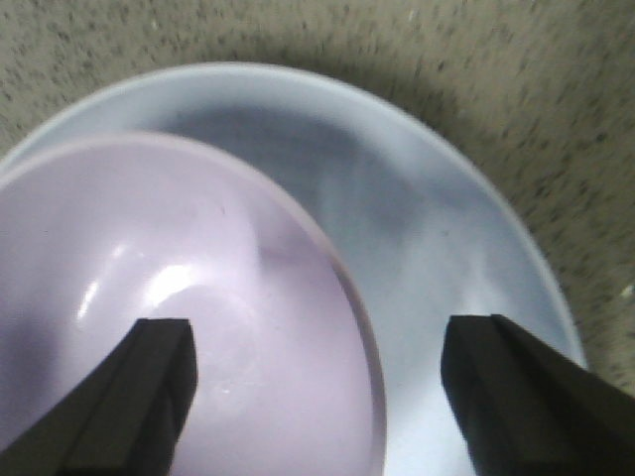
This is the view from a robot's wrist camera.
Operator: How far does the camera sit from point column 536, row 344? Reply in plain English.
Robot: Its depth is about 94 mm.
Operator: At which pixel can you see the lavender bowl, and how far away, in millimetres? If it isn't there, say "N/A".
Robot: column 150, row 297, 173 mm
